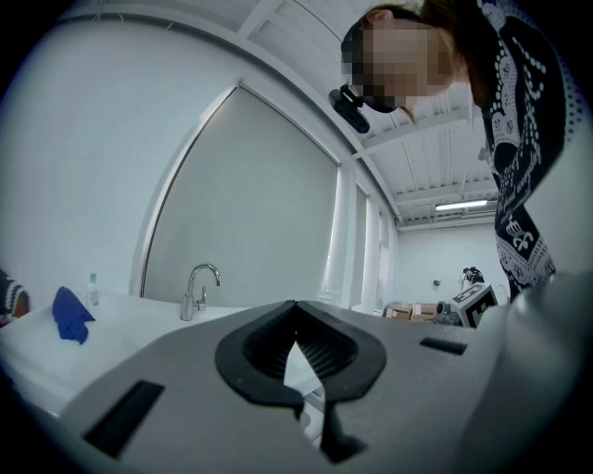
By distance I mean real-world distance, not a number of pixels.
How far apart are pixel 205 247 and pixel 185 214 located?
220 millimetres

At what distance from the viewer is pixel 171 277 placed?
585 mm

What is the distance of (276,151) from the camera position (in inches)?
44.76

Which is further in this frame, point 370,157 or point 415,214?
point 415,214

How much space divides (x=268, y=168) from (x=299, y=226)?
57.0cm

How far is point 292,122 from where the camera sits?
1.314 m

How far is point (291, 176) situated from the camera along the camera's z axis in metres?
1.236

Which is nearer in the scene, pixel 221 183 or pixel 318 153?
pixel 221 183

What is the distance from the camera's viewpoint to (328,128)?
1480 millimetres

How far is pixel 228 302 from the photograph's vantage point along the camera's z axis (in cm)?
78.1

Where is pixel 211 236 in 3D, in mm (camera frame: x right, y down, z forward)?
(-485, 8, 758)

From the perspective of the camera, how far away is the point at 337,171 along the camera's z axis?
6.135ft

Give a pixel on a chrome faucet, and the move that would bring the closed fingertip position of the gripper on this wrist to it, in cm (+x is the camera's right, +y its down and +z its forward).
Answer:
(187,307), offset (-44.0, 24.3, 34.0)

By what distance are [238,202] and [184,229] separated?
1.235 feet

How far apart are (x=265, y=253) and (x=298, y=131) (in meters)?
1.386

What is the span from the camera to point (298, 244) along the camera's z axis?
4.066ft

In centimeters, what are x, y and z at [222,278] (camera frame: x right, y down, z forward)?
(-43.2, 26.3, 77.8)

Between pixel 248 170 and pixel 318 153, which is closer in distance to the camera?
pixel 248 170
